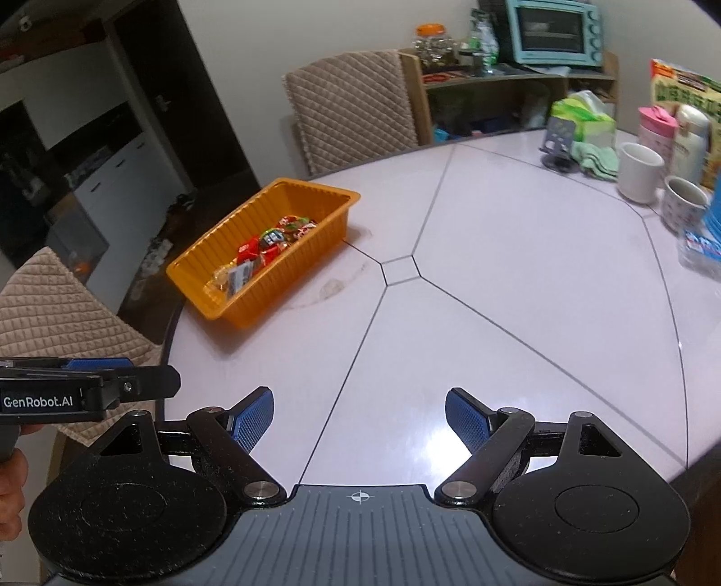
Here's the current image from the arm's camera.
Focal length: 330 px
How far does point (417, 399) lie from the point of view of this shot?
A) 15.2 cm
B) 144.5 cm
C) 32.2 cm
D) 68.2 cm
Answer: C
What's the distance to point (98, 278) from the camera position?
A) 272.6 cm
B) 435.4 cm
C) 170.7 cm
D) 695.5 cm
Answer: C
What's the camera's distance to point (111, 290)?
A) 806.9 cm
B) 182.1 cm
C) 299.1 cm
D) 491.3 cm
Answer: B
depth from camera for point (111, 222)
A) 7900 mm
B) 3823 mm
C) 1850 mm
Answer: C
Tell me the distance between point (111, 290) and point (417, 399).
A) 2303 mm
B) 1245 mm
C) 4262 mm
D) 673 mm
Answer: A
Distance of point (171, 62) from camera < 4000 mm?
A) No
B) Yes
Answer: B
